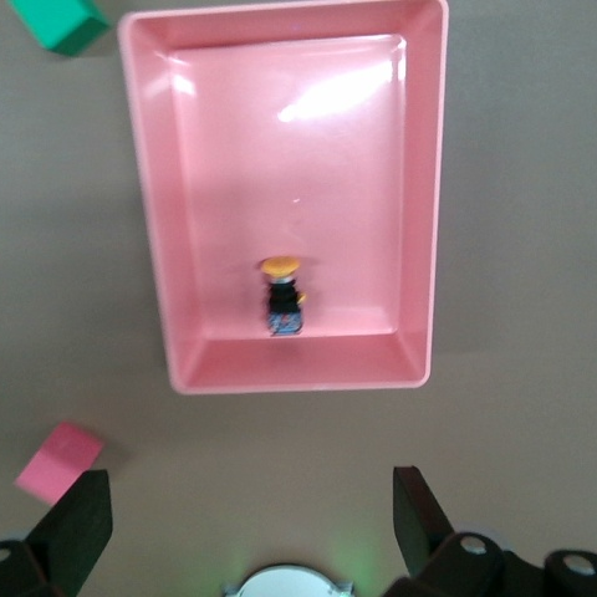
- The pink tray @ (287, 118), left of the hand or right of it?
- right
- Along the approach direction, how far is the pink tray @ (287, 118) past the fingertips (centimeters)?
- 32 centimeters
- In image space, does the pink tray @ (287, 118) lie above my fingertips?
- yes
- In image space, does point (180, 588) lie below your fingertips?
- yes
